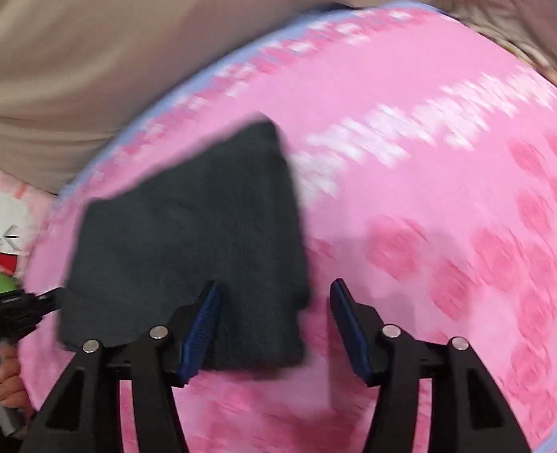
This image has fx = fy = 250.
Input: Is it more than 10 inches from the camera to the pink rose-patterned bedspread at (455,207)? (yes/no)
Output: No.
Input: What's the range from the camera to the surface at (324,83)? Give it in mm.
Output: 221 millimetres.
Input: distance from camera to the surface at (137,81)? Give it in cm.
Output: 37.6 centimetres.
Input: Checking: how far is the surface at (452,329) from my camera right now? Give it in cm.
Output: 8.7 centimetres.
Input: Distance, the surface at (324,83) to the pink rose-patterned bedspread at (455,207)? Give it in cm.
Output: 18.2 centimetres.
